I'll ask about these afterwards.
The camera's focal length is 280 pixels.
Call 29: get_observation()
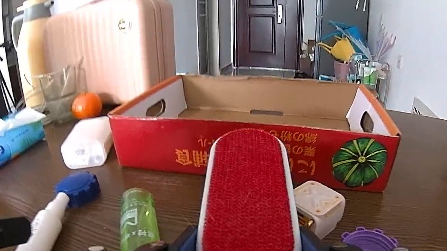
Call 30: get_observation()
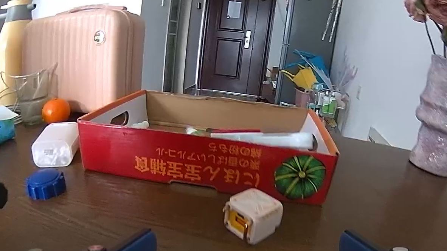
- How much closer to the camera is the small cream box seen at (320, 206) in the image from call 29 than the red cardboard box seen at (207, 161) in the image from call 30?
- 3.9 in.
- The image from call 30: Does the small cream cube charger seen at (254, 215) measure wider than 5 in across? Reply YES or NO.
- NO.
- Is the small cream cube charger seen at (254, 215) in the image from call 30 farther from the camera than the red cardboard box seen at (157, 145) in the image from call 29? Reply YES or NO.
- NO.
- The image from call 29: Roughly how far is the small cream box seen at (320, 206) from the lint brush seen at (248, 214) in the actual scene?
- 4.1 in.
